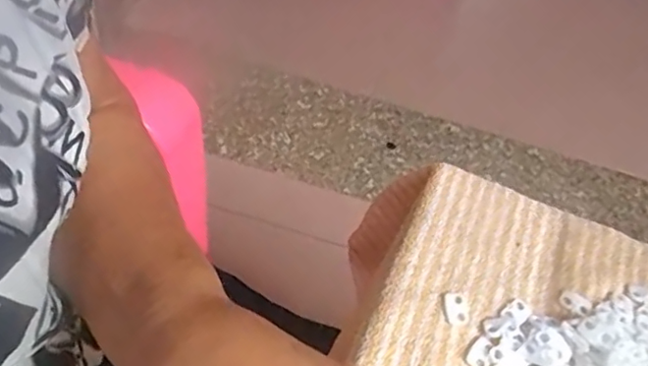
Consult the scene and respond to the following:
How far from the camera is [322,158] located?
40.75 inches

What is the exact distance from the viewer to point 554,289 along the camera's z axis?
0.347 meters

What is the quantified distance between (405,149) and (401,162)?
3.5 cm

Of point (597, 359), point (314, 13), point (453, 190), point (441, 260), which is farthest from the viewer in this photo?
point (314, 13)

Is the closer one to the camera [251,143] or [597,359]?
[597,359]

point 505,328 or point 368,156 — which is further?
point 368,156

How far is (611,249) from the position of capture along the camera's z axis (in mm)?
371

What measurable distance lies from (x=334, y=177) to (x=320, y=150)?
0.220 ft

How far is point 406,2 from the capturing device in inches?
67.41

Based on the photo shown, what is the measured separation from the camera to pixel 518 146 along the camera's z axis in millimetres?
1208

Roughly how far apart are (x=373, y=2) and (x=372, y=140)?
0.838 m

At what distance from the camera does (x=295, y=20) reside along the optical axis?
70.56 inches

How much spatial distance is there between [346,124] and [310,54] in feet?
2.533

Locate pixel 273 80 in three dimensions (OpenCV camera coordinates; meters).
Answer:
(-0.101, -0.205, 1.154)

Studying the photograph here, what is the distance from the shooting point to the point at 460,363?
0.308 m

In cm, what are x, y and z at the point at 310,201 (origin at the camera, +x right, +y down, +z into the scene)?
(-2.2, 3.1, 97.1)

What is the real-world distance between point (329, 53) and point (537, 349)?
5.335 ft

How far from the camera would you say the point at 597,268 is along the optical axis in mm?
363

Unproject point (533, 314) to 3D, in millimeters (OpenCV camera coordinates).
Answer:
(120, 75, 331)

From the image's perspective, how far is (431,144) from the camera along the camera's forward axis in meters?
1.116

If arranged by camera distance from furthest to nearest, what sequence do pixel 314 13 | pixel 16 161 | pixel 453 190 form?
pixel 314 13
pixel 453 190
pixel 16 161

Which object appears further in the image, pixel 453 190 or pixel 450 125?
pixel 450 125

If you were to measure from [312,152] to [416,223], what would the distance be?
0.689 m
